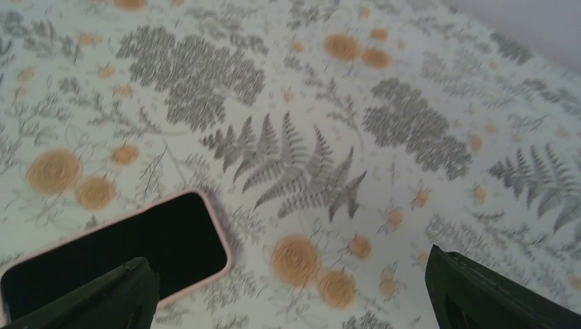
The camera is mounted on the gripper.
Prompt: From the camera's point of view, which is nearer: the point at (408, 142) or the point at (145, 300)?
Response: the point at (145, 300)

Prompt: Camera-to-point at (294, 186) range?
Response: 10.5 inches

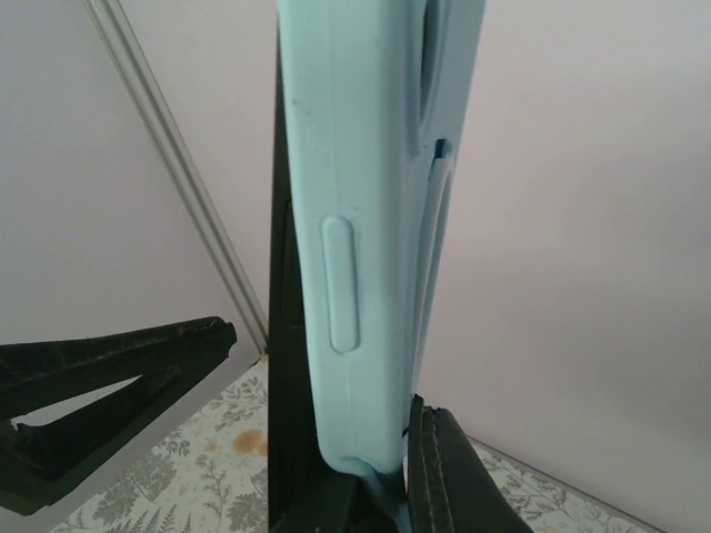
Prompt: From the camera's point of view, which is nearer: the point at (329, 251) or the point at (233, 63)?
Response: the point at (329, 251)

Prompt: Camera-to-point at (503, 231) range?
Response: 14.1 inches

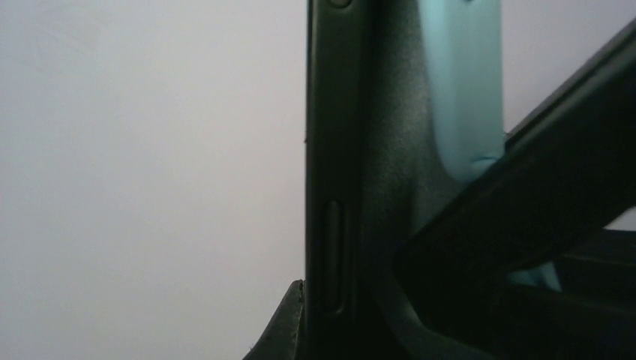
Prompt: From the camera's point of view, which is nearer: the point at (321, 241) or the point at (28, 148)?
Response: the point at (321, 241)

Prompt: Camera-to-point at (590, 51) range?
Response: 12.1 inches

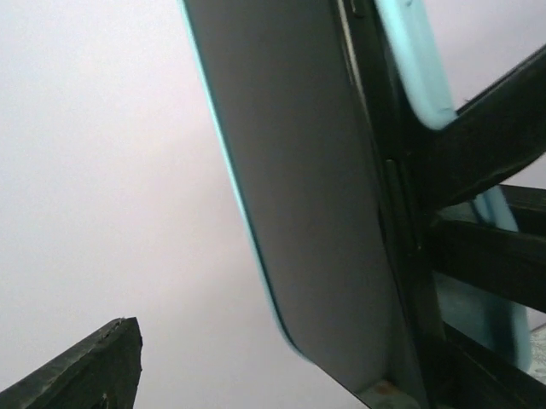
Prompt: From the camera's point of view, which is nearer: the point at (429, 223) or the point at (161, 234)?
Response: the point at (429, 223)

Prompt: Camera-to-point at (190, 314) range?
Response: 14.8 inches

